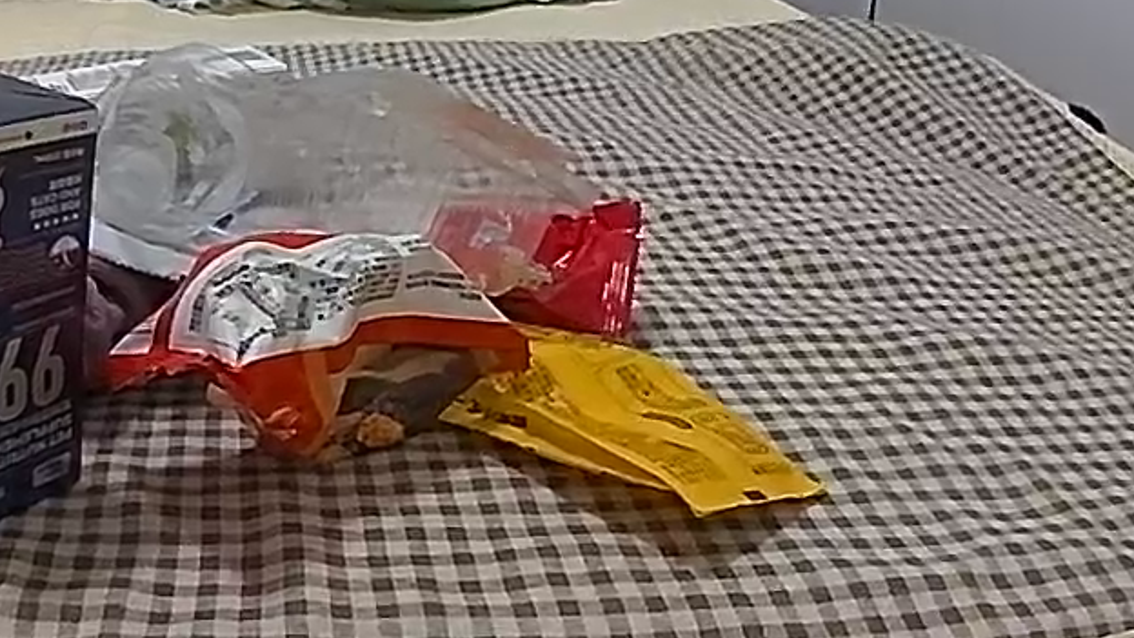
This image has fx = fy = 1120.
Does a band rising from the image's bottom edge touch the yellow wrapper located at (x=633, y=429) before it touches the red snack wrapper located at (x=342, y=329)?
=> Yes.
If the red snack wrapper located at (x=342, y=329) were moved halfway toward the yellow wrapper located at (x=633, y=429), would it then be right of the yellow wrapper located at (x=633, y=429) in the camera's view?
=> No.
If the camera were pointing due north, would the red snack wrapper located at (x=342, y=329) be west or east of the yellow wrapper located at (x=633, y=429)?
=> West.
